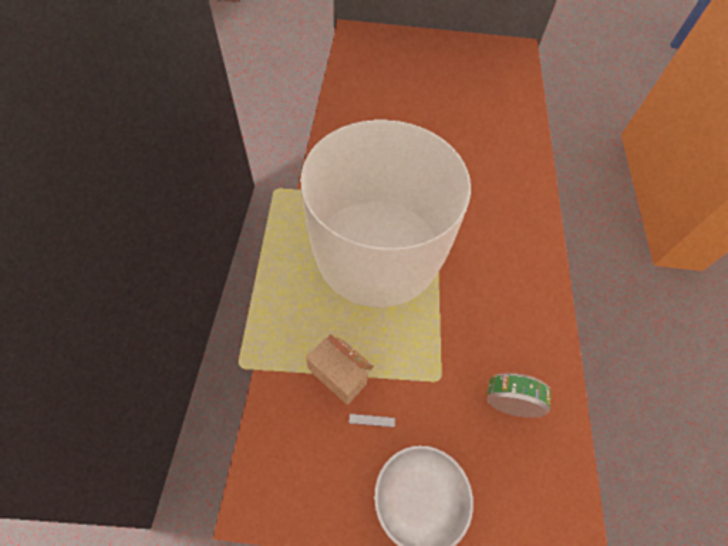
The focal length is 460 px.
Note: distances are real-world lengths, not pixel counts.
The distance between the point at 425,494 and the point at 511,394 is 17.7 cm.
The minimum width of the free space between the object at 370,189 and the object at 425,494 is 22.3 cm.
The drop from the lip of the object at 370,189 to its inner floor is 18.4 cm.
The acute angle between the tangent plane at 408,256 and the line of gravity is 0 degrees.
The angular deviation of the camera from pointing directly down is 31 degrees.
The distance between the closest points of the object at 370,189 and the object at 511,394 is 17.3 cm.
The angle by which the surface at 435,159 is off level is 89 degrees.
